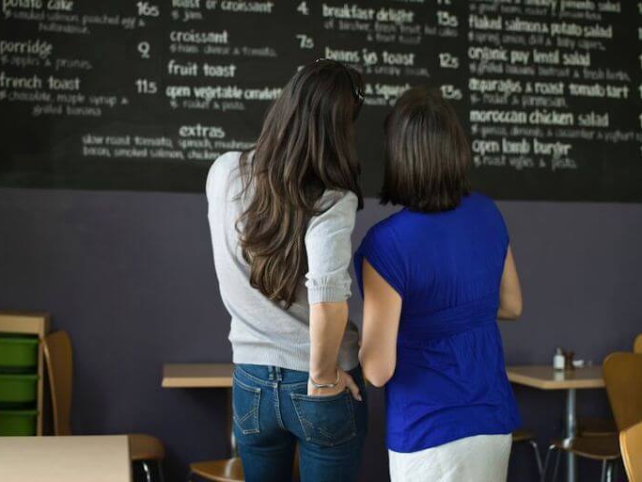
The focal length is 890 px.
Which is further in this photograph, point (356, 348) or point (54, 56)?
point (54, 56)

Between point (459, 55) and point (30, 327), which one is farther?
point (459, 55)

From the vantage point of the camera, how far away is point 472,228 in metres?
1.87

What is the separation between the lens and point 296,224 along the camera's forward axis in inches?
73.9

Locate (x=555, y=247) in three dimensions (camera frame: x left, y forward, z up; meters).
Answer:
(-1.15, 4.36, -0.03)

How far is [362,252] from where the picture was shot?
1853 millimetres

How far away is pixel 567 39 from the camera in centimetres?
438

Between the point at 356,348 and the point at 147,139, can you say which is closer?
the point at 356,348

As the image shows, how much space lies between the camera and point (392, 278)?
71.1 inches

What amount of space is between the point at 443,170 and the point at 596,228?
2792 mm

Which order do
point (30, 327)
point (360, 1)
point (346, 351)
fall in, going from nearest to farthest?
point (346, 351), point (30, 327), point (360, 1)

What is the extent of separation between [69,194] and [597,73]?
2.60 meters

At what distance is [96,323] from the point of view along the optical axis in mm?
3869

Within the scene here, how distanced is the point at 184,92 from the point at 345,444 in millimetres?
2386

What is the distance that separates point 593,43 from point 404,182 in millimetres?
2945

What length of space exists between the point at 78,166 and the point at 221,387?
1145mm

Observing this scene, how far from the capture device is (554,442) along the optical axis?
12.3 feet

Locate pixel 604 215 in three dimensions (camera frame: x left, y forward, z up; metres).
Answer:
(-1.41, 4.41, 0.13)

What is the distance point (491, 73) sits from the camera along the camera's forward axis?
4286 millimetres

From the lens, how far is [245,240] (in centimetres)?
191

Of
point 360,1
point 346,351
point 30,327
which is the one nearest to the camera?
point 346,351

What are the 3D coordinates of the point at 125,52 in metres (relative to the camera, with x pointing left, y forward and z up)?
(0.86, 3.89, 0.83)

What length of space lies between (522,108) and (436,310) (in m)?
2.70
